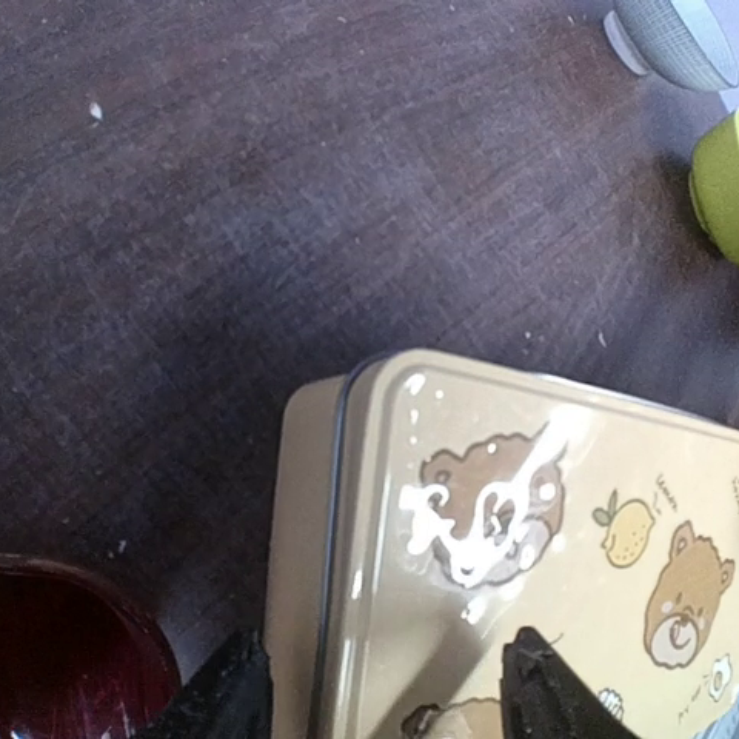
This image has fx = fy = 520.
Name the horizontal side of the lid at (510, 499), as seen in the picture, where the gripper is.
left
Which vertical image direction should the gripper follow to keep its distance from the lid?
down
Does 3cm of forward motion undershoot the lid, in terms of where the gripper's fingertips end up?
No
